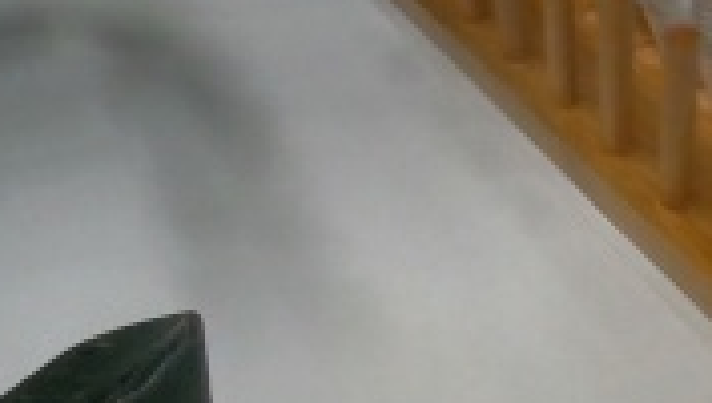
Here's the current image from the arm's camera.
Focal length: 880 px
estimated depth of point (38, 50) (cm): 40.5
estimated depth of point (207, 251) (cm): 29.4
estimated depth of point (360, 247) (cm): 28.2
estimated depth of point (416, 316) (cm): 25.6
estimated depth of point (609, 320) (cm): 24.0
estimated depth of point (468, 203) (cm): 28.7
